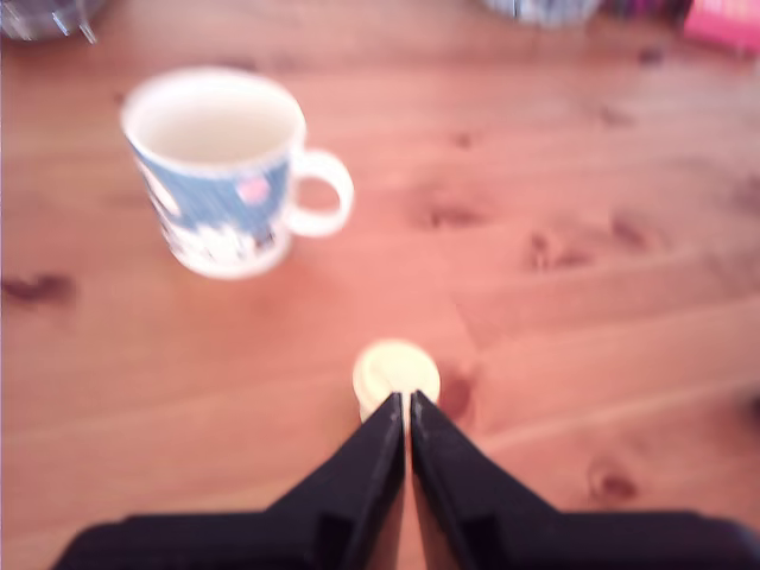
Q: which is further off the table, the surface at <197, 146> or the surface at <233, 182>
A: The surface at <233, 182> is higher.
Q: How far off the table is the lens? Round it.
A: It's 0.24 m up.
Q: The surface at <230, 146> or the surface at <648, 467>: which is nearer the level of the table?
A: It's the surface at <648, 467>.
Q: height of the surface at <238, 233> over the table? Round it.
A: It's 0.04 m up.
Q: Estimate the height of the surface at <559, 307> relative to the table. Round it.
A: It's 0.00 m up.
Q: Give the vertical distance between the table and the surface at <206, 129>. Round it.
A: It's 0.05 m up.
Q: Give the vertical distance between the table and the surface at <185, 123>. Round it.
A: It's 0.06 m up.
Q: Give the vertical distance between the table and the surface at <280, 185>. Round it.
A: It's 0.06 m up.
